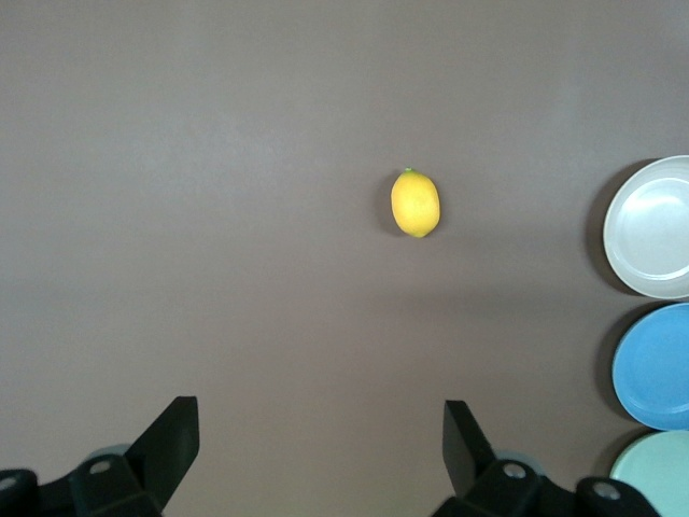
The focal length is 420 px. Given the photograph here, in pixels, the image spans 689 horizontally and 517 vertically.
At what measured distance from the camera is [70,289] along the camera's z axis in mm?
618

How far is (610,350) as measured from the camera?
2.046 feet

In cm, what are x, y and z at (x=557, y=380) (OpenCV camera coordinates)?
(31.9, 17.9, 63.2)

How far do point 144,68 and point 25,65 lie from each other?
163mm

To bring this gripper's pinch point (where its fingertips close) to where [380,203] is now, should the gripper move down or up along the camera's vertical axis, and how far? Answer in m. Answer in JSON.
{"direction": "up", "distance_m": 0.147}

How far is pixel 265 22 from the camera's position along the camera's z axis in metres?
0.554

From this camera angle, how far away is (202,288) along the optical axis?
615 mm

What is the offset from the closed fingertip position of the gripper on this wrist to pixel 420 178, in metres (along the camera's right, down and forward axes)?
(0.104, -0.172, 0.376)

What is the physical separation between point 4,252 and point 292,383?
1.532 feet

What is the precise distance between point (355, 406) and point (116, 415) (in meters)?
0.376

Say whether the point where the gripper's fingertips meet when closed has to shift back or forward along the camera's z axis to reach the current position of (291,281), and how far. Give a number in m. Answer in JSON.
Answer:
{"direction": "forward", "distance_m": 0.448}

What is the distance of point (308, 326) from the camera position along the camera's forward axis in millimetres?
623

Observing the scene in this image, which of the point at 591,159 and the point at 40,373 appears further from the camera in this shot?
the point at 40,373

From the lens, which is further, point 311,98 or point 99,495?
point 311,98

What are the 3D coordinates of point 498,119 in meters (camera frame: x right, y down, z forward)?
(0.208, -0.198, 0.571)

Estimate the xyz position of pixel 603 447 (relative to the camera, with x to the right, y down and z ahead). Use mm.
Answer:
(401, 290, 649)

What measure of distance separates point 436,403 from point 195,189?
48.0 centimetres

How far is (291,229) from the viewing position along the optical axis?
1.967 ft

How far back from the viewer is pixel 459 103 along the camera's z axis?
1.865 ft

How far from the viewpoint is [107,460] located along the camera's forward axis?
10.8cm

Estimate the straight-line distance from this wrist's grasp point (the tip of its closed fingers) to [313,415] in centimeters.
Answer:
51.4

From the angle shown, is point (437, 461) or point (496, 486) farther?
point (437, 461)

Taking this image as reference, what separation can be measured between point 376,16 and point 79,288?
1.885ft

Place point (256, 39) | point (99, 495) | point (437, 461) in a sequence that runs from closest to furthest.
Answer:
point (99, 495) < point (256, 39) < point (437, 461)

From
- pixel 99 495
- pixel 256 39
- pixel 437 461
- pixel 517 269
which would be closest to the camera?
pixel 99 495

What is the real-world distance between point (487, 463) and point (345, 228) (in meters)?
0.498

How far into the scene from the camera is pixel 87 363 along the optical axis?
63.7cm
